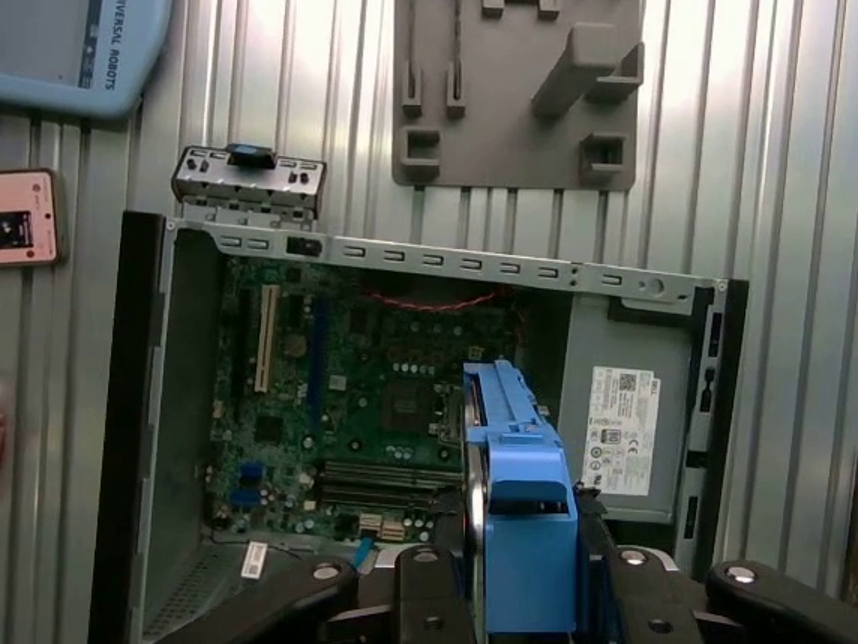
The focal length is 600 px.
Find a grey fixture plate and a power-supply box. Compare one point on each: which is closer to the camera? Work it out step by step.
Grey fixture plate: pixel (515, 47), depth ≈ 49.3 cm
Power-supply box: pixel (635, 428), depth ≈ 36.0 cm
Compare the depths: 36.0 < 49.3
Closer to the camera: power-supply box
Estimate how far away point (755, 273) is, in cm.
52.3
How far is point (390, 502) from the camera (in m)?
0.489
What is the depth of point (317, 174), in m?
0.372
